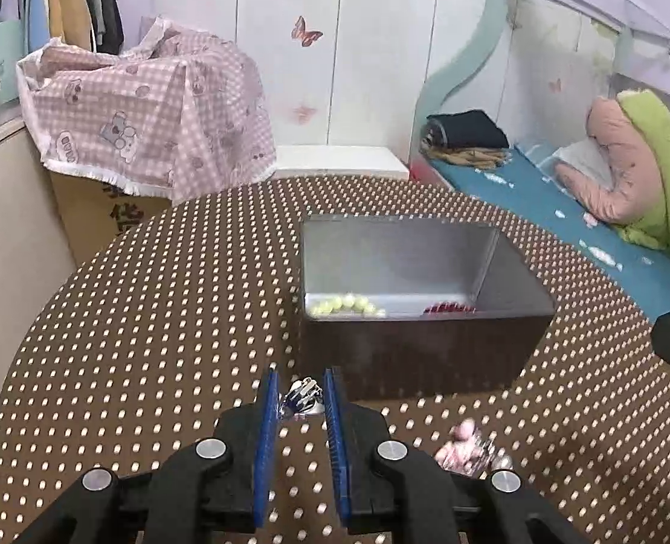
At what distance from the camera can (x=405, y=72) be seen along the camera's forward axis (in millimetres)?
1429

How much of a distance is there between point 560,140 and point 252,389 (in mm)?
2029

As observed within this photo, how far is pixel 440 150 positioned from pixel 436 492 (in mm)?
1499

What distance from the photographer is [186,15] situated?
113.8 cm

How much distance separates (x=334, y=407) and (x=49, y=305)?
279 mm

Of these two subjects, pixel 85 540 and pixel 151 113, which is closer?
pixel 85 540

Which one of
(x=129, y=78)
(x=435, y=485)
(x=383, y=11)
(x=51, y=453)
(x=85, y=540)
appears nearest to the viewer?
(x=85, y=540)

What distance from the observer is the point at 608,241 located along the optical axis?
1.057 metres

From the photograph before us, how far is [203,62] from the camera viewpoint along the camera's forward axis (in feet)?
2.502

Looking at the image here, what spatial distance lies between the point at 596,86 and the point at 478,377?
210.7 centimetres

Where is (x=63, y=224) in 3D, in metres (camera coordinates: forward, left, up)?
(0.861, 0.772, 0.146)

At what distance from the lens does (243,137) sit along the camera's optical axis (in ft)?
3.684

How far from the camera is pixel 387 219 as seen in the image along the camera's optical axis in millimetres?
247

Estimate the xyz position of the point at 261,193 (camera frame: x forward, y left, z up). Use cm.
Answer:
(42.4, 8.5, 9.2)

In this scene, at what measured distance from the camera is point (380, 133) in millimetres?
1595

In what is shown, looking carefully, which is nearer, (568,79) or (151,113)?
(151,113)

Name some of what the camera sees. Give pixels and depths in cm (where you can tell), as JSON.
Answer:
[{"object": "desk", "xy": [158, 364], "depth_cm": 21.7}, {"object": "small silver trinket", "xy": [301, 398]}, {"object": "dark rectangular box", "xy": [418, 316]}]

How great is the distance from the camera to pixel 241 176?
118.8 centimetres
